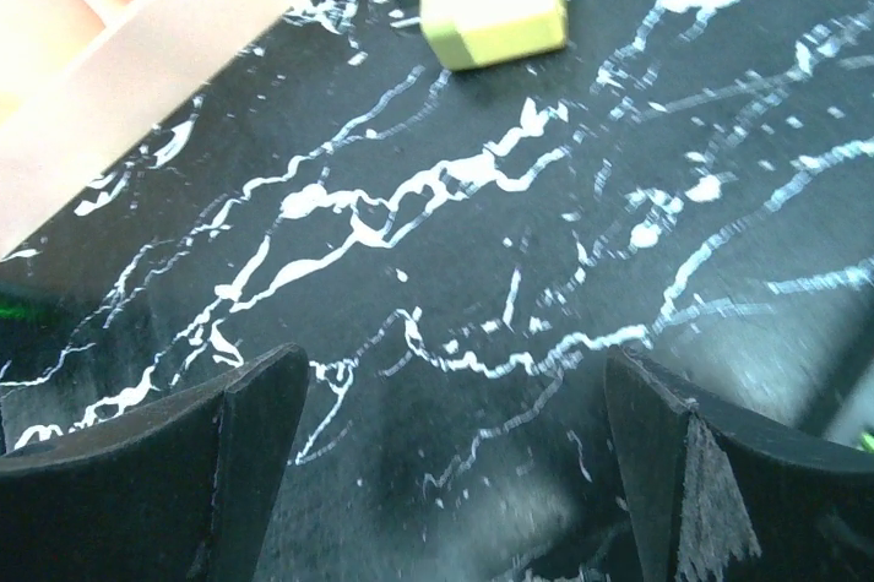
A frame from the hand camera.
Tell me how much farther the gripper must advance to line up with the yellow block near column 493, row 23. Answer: 9.4 centimeters
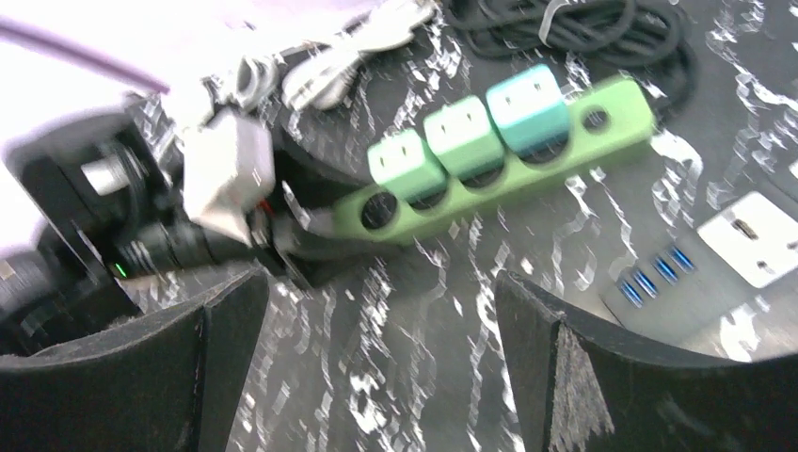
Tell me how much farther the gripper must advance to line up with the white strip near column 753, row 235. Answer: 4.5 centimeters
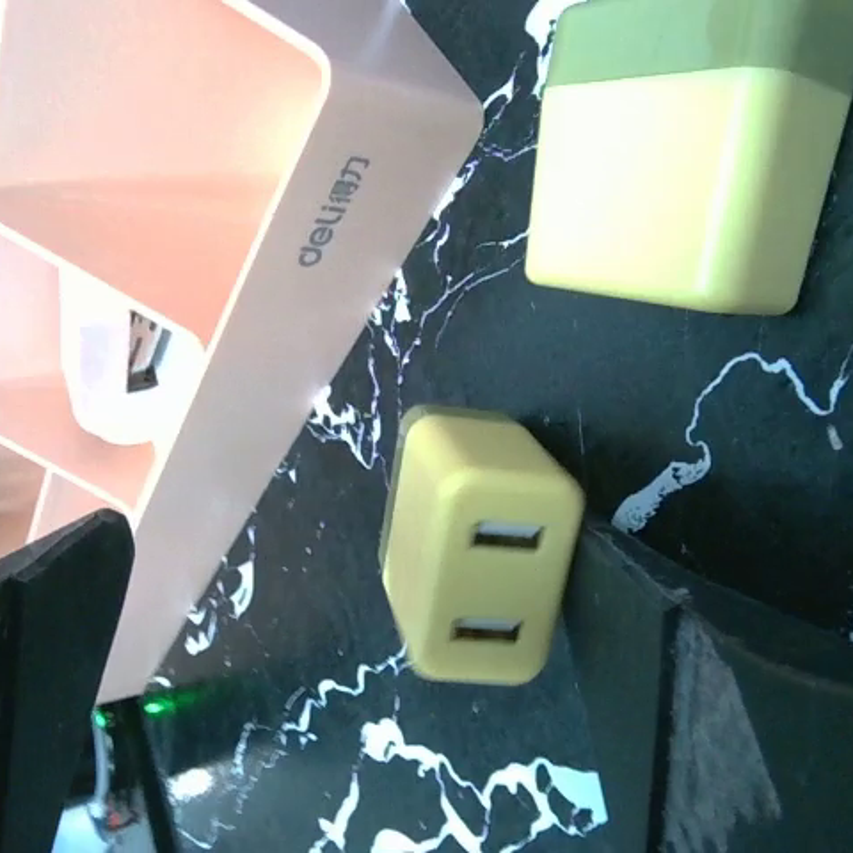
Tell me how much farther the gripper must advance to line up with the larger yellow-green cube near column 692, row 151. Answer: 1.5 centimeters
